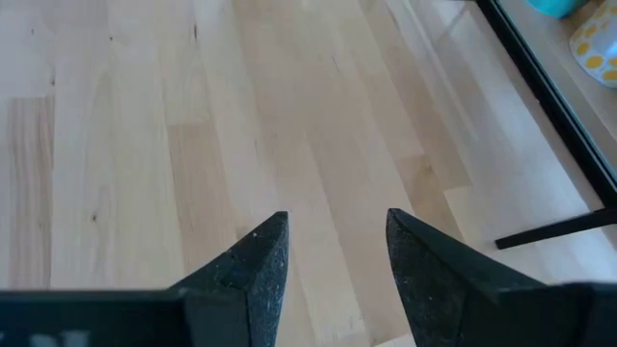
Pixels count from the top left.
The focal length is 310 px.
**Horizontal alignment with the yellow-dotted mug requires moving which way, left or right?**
Should be right.

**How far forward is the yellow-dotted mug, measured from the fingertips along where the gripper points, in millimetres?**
175 mm or so.

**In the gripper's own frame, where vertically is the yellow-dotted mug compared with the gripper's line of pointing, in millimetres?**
You need 71 mm up.

